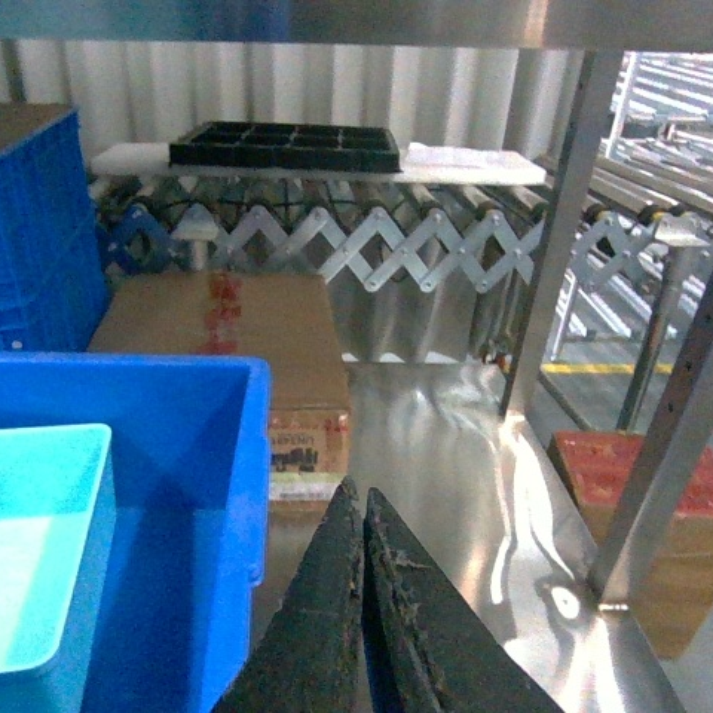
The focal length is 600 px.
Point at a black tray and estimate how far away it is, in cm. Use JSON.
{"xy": [342, 152], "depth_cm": 124.4}
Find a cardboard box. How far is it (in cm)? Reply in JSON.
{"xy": [712, 531], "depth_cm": 98.0}
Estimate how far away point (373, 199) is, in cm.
119.7
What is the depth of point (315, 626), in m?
0.068
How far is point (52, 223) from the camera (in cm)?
80.6
